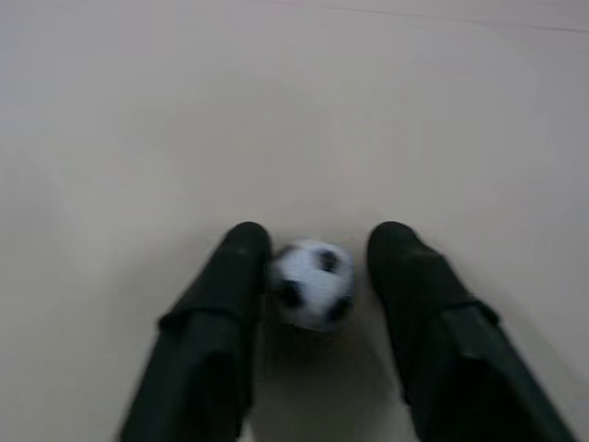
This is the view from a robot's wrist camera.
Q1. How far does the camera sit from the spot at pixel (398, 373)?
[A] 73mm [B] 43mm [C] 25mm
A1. A

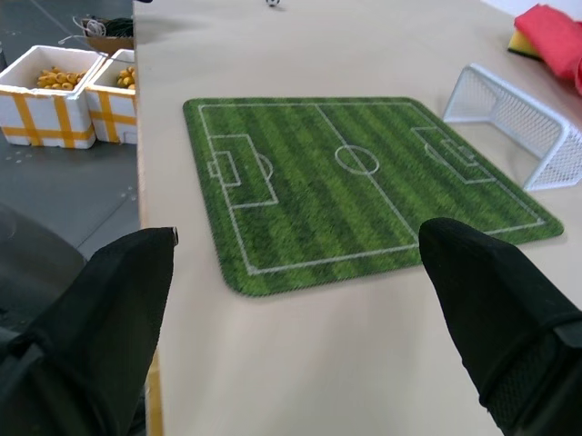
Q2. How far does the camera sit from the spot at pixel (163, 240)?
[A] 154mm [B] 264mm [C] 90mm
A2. C

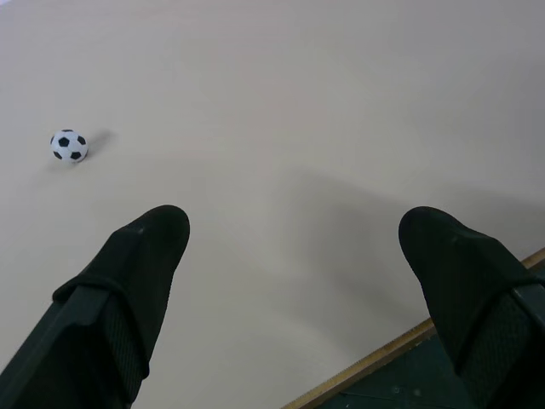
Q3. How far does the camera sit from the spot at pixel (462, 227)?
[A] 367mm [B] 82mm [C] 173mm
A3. B

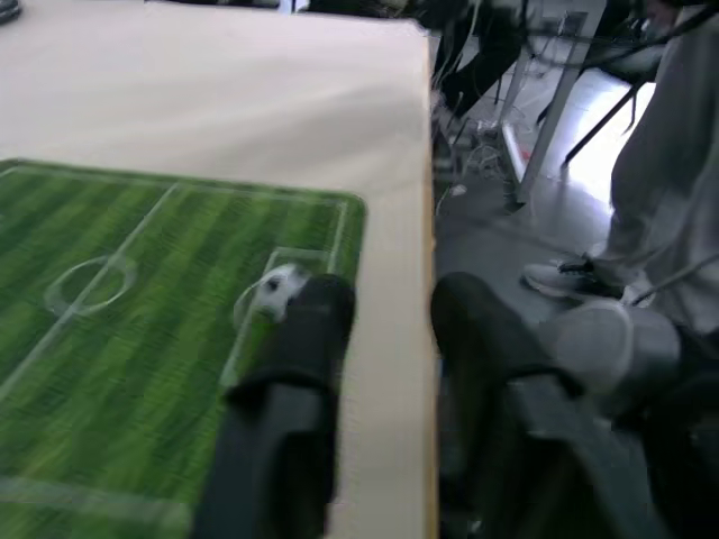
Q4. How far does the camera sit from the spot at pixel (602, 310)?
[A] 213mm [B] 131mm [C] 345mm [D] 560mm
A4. C

